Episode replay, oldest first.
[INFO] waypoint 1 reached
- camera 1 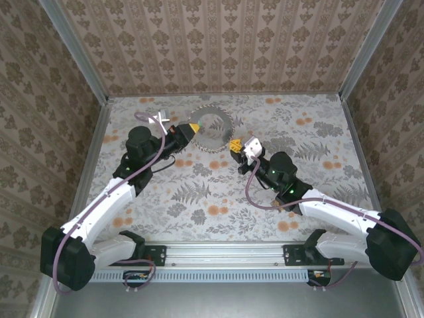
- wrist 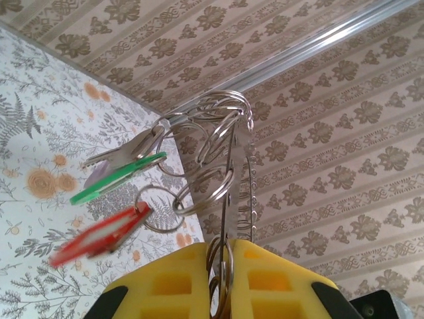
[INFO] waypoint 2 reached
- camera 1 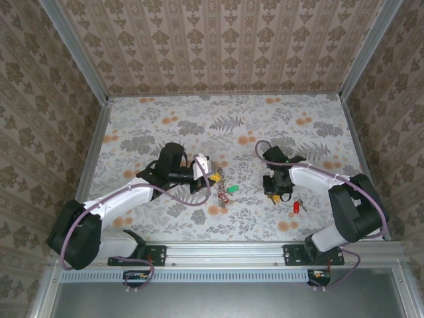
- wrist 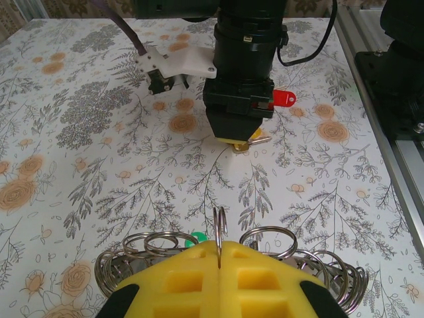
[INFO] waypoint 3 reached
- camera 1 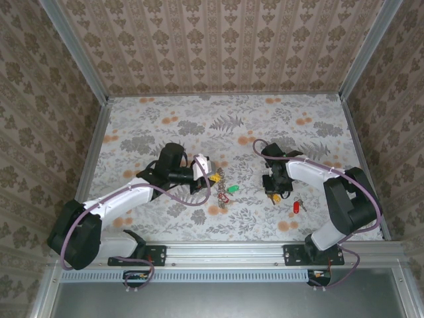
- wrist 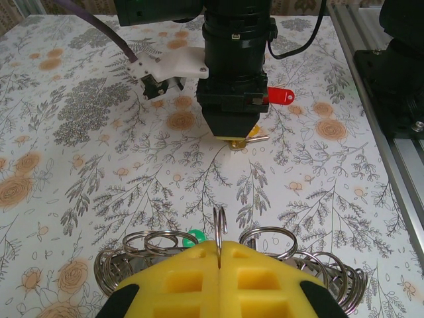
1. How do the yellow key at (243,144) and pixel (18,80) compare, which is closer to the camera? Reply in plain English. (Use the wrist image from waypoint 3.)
Checking the yellow key at (243,144) against pixel (18,80), the one with less depth is the yellow key at (243,144).
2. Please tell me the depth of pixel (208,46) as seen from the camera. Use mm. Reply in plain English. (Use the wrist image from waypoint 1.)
The z-distance from the camera to pixel (208,46) is 675 mm.
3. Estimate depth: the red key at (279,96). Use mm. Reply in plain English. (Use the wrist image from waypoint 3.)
Relative to the camera, the red key at (279,96) sits at a depth of 370 mm.
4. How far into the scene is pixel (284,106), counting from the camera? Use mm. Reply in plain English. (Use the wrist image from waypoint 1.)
As far as I can tell, pixel (284,106) is 804 mm from the camera.
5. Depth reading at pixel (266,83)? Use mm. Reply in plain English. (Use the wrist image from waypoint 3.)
The depth of pixel (266,83) is 242 mm.
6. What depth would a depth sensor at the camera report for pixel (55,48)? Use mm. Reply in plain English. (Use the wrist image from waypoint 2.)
Pixel (55,48) lies at roughly 526 mm from the camera.
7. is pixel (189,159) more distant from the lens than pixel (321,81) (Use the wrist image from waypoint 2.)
No.
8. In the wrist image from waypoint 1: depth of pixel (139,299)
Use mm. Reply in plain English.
Seen from the camera, pixel (139,299) lies at a depth of 59 mm.
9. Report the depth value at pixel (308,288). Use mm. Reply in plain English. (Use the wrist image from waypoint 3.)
The distance from the camera to pixel (308,288) comes out to 61 mm.
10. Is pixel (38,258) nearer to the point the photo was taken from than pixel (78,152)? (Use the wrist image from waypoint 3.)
Yes.
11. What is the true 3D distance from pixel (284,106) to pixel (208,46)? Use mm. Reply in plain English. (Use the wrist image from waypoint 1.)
The 3D distance between pixel (284,106) and pixel (208,46) comes to 295 mm.
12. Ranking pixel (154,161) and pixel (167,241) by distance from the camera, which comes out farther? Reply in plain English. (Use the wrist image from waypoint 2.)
As for pixel (154,161) and pixel (167,241), the farther away is pixel (154,161).
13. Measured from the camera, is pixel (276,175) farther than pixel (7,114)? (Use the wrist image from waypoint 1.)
Yes.
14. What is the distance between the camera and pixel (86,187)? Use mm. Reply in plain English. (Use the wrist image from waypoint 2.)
The distance between the lens and pixel (86,187) is 303 mm.
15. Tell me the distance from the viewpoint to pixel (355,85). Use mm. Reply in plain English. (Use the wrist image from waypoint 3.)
Pixel (355,85) appears at a camera distance of 397 mm.
